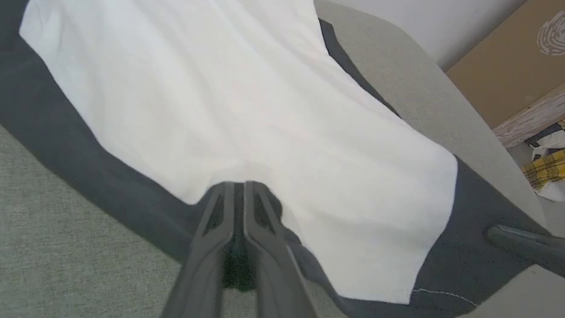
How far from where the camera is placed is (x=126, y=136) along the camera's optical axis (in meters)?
0.179

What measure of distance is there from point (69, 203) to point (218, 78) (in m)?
0.141

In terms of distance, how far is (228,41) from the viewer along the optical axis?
10.28 inches

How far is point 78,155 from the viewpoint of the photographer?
6.34 inches

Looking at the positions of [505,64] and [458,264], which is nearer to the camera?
[458,264]

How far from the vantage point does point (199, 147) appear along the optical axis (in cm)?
19.2

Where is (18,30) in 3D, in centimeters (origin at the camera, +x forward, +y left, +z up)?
(17.6, 18.1, 8.8)

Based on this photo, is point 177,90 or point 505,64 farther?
point 505,64

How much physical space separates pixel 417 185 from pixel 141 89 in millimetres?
196

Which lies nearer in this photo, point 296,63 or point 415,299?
point 415,299

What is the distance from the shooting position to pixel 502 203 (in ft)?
0.602

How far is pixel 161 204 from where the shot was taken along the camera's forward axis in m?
0.166

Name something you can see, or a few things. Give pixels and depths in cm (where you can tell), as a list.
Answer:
- floor [557, 311]
- cardboard box [557, 41]: 78.0 cm

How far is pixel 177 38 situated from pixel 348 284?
0.734 ft

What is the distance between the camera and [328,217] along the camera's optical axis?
195 millimetres

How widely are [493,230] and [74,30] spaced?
0.302 meters

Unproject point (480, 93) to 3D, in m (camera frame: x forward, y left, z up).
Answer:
(0.955, -0.603, 0.201)

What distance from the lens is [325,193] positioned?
0.669ft
